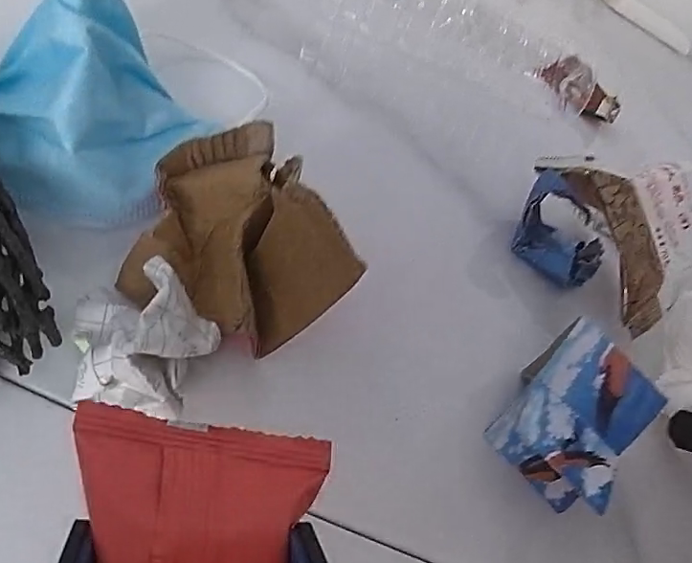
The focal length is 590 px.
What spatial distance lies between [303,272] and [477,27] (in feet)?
0.748

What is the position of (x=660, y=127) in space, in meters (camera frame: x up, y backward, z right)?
(0.155, -0.486, 0.301)

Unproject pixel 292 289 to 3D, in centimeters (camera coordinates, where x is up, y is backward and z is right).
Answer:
(-0.3, -18.8, -1.7)

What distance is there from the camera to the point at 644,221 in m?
0.271

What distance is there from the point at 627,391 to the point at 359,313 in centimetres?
11.1

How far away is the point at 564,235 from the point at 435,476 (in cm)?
14.8

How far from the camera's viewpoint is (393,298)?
238mm

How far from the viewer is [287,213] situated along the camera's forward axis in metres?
0.180

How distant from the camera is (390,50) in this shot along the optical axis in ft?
1.138

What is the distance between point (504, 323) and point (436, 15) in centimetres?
19.0

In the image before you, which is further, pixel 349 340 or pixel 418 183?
pixel 418 183

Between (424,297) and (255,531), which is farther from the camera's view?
(424,297)

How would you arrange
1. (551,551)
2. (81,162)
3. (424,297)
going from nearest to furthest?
(81,162)
(551,551)
(424,297)

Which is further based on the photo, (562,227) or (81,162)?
(562,227)

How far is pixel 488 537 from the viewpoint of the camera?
20.0 cm

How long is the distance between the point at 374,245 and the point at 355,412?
76mm

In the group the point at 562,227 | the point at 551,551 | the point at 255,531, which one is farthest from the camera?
the point at 562,227

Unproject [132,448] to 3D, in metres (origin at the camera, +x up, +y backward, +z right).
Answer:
(-0.033, -0.108, -0.042)

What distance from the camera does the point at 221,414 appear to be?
184mm

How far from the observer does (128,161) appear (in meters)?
0.197

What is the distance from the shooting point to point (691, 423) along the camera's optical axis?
245 millimetres

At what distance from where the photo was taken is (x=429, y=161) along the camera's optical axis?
296mm

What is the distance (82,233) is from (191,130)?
2.50 inches
